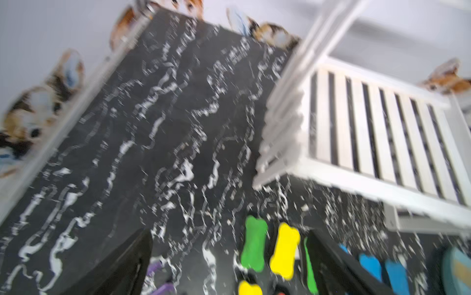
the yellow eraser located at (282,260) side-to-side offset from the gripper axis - 8.4 cm right
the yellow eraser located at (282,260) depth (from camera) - 26.8 cm
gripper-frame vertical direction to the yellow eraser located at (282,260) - down
